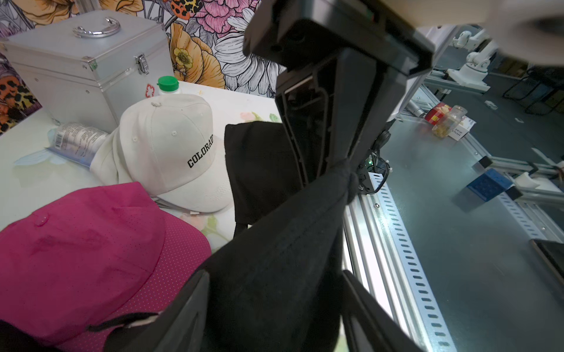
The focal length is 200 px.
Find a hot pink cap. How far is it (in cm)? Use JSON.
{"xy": [92, 257], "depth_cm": 23.9}
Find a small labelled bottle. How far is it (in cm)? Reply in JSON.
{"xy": [453, 118], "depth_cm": 64.5}
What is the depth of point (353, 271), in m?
0.35
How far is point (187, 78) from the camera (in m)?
0.70
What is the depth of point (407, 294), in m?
0.34
